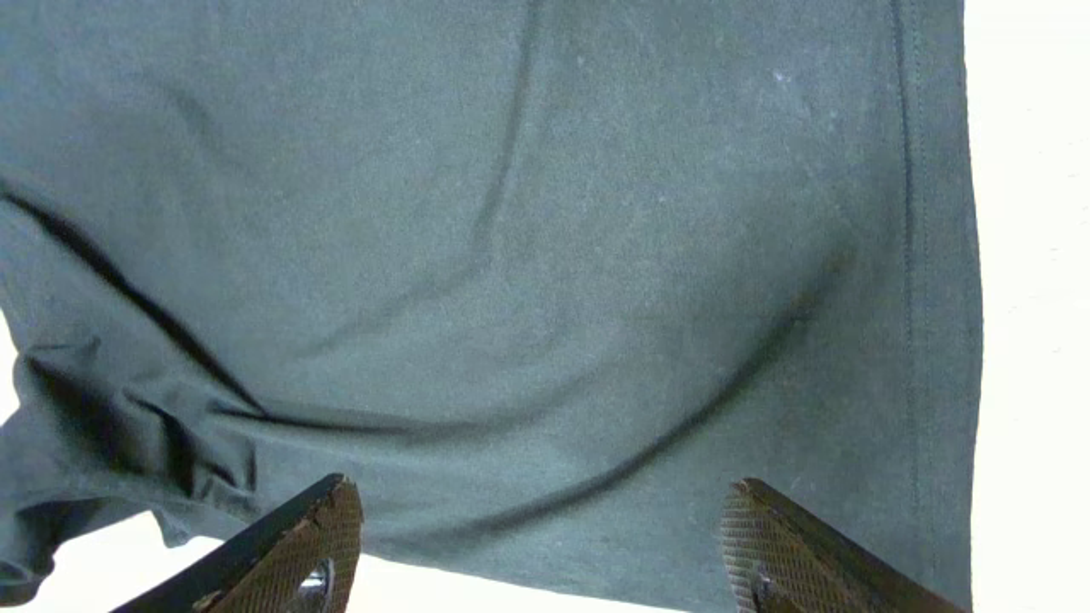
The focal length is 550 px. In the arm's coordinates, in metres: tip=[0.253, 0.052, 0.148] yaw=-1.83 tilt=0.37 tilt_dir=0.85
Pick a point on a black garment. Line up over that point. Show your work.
Black garment: pixel (520, 257)
Going straight down, the gripper lands at: (661, 292)
Gap right in the image ~ -0.067 m
Gap up in the image ~ 0.010 m
Image right, in the arm's axes = (cos(yaw), sin(yaw)) = (cos(-1.83), sin(-1.83)) = (-0.256, -0.967)
Image up, in the arm's axes = (-sin(yaw), cos(yaw)) = (0.967, -0.256)
Move = gap right * image right + gap up * image up = -0.067 * (-0.256, -0.967) + 0.010 * (0.967, -0.256) = (0.027, 0.062) m
Target = tip + move = (0.253, 0.052) + (0.027, 0.062) = (0.280, 0.114) m
Distance to move = sqrt(0.027**2 + 0.062**2) = 0.068 m
Lined up before moving (within 0.02 m)? 0.068 >= 0.02, so no
